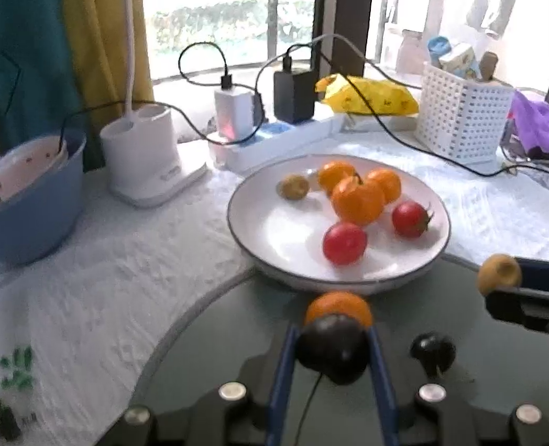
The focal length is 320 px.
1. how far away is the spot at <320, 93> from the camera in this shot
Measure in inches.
18.4
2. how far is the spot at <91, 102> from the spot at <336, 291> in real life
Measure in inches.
13.9
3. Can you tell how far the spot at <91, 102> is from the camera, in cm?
32.4
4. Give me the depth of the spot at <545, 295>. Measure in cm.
10.7
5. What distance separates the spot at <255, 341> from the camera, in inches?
7.5
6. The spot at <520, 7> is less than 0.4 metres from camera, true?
no
